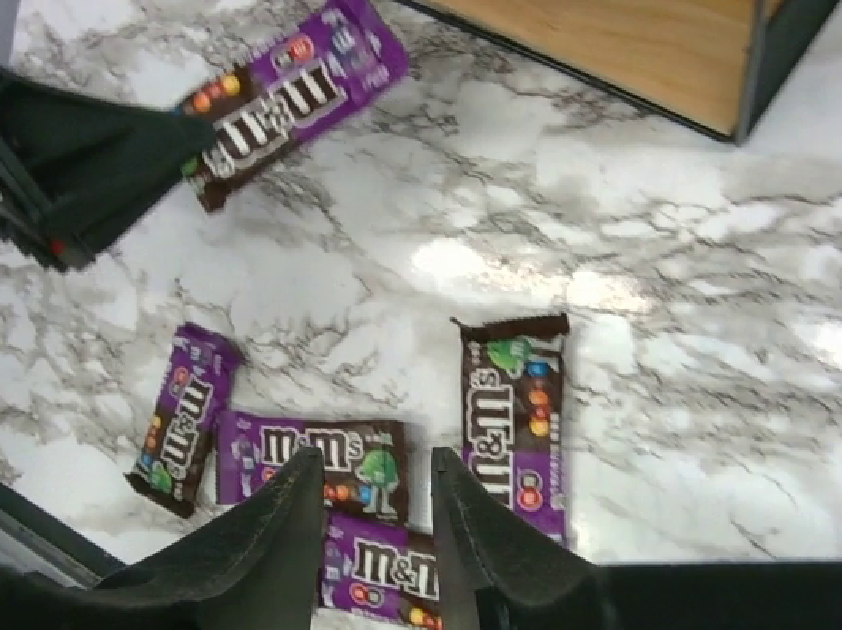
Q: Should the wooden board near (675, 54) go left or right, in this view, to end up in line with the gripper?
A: left
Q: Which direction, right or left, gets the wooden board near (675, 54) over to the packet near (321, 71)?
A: left
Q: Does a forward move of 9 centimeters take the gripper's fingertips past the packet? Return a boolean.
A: False
